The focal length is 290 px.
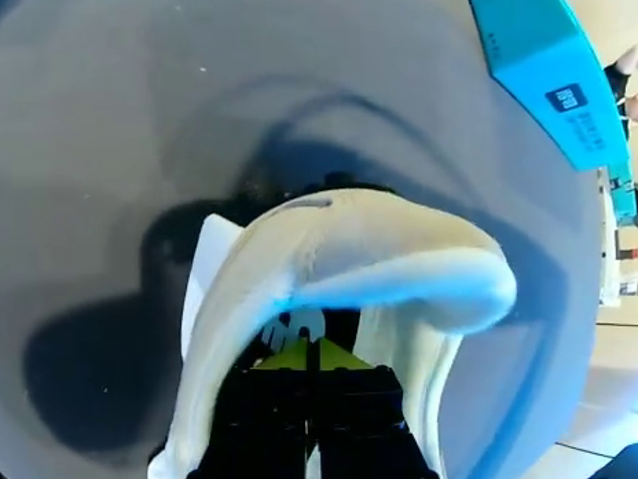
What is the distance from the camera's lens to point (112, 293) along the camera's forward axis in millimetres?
116

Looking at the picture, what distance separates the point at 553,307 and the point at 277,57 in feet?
1.499

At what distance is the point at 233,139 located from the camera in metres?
0.145

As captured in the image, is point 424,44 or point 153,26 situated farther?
point 424,44

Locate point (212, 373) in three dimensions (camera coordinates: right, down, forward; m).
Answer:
(-0.025, 0.032, 0.061)

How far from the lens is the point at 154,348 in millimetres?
124

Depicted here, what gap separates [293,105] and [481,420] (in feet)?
1.147

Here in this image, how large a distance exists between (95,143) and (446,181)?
0.240 m

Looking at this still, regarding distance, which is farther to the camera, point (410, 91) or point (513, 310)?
point (513, 310)

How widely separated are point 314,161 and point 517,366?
1.081 feet

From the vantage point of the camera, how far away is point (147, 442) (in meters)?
0.115

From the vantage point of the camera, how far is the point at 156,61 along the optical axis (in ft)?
0.412

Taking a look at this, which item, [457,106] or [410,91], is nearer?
[410,91]

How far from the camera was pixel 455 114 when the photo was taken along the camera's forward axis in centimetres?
22.4

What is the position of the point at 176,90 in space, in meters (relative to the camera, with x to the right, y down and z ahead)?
(-0.079, -0.083, 0.132)

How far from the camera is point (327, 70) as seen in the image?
171 millimetres

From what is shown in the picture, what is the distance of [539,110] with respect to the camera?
0.292m

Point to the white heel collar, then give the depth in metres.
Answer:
(407, 264), 0.047 metres
